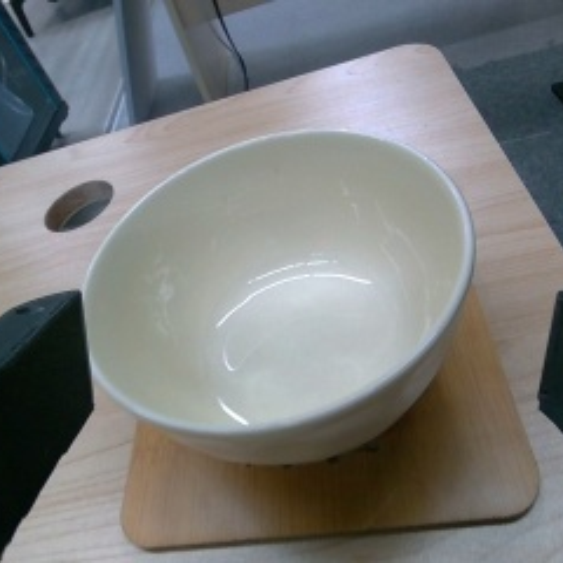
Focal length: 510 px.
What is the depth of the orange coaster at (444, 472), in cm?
17.6
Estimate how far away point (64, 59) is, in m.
2.498
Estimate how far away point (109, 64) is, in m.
2.281
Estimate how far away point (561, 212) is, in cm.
104.6
